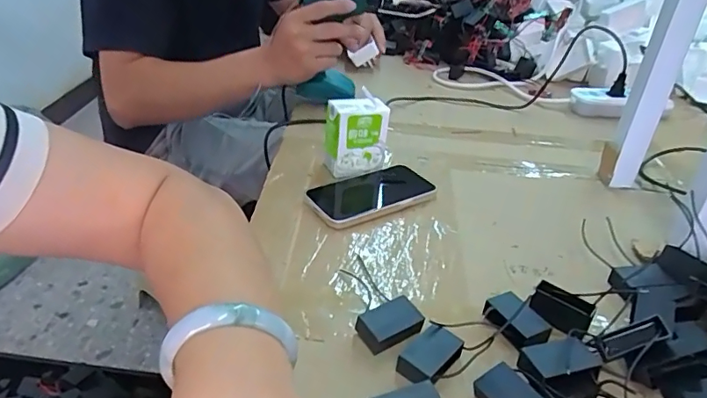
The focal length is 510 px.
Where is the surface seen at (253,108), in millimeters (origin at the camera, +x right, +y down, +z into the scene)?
(-235, -213, 1190)

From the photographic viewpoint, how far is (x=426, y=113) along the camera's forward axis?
81.6cm

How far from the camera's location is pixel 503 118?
826 mm

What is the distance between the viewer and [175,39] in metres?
0.958

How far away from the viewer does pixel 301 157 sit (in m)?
0.650

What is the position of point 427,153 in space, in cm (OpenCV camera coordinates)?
(10.1, -6.2, 69.4)

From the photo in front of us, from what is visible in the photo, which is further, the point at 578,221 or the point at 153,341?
the point at 153,341

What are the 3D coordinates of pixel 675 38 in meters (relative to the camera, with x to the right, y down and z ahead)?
(0.389, -0.194, 0.617)

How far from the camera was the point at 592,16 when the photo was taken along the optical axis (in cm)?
100.8

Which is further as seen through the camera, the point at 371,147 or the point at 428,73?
the point at 428,73

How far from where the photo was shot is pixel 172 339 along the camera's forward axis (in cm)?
22.3

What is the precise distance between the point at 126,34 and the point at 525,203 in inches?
29.17

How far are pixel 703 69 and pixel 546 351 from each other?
857mm

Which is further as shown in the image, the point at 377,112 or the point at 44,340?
the point at 44,340

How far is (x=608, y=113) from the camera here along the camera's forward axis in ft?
2.762

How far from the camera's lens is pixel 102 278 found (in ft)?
4.782

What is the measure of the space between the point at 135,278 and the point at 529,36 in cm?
121.7

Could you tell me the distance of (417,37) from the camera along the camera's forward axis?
3.357 ft

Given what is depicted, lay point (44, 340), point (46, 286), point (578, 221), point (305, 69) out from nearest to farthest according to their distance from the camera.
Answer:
point (578, 221) < point (305, 69) < point (44, 340) < point (46, 286)

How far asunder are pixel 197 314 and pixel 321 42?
0.566 m

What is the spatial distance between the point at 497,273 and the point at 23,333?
4.296ft

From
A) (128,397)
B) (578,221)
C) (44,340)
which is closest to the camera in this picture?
(578,221)
